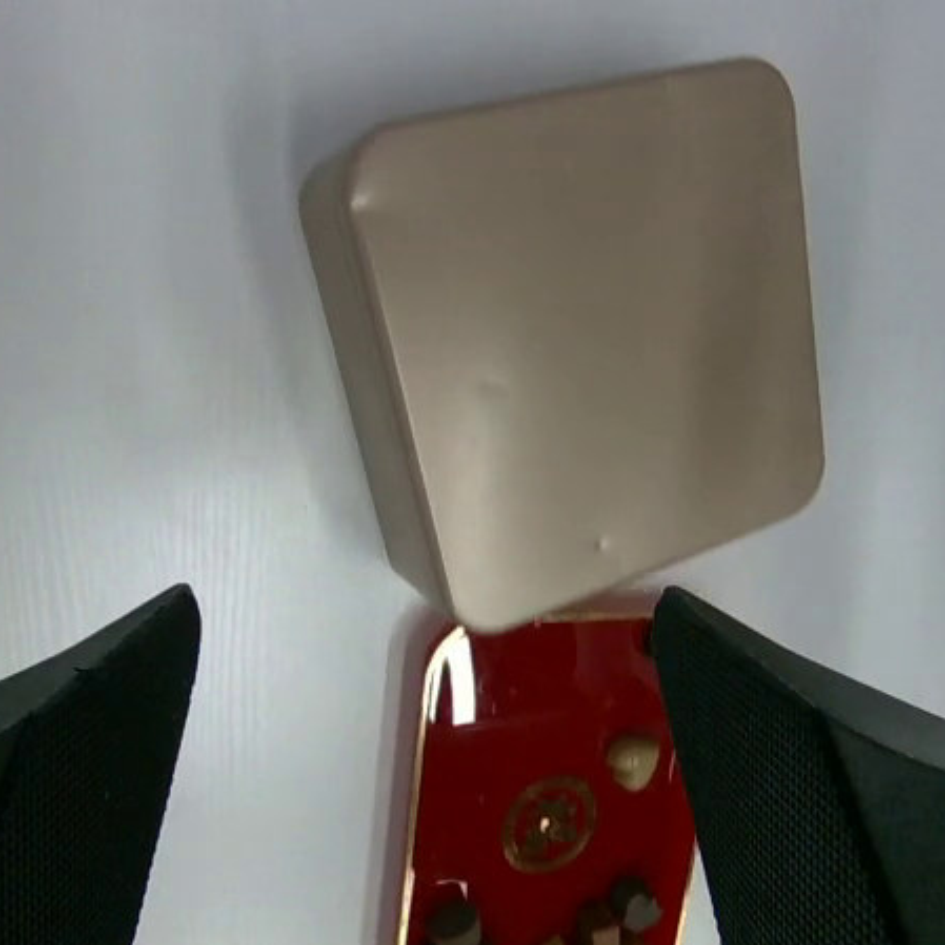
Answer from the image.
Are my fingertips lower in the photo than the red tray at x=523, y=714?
no
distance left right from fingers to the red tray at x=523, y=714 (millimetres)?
right 42 millimetres
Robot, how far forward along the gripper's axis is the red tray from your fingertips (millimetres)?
98 millimetres
